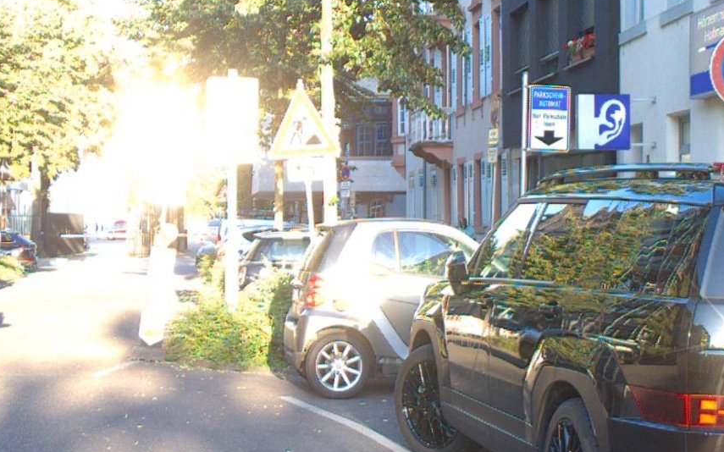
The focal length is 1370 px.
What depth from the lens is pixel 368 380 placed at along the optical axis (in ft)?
40.0

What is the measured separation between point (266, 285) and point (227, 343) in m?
2.85

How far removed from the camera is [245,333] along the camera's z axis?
1504cm

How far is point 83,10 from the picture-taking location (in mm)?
66914

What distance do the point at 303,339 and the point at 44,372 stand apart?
3.68 meters

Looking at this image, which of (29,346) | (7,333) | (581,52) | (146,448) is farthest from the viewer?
(581,52)

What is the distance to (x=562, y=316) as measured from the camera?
6.54 m

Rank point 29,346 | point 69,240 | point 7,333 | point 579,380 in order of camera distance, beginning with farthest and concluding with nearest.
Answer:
point 69,240, point 7,333, point 29,346, point 579,380

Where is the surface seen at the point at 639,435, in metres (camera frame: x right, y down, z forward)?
(1.12, 0.81, 5.54)

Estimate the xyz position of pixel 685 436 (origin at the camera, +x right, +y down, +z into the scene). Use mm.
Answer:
(1265, 785, 5397)

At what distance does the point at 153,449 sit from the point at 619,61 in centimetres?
1533

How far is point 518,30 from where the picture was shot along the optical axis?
1198 inches

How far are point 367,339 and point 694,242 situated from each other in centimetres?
716

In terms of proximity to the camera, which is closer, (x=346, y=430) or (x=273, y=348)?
(x=346, y=430)

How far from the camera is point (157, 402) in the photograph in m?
11.6

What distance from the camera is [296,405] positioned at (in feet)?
38.2

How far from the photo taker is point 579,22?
83.4ft

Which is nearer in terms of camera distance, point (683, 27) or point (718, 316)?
point (718, 316)

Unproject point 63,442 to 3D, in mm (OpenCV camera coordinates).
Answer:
(-2048, 1419, 9363)

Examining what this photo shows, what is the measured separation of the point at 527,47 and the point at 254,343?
1621 cm

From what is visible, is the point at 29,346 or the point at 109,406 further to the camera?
the point at 29,346

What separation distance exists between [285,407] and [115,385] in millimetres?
2355

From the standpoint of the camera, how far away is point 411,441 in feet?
31.7
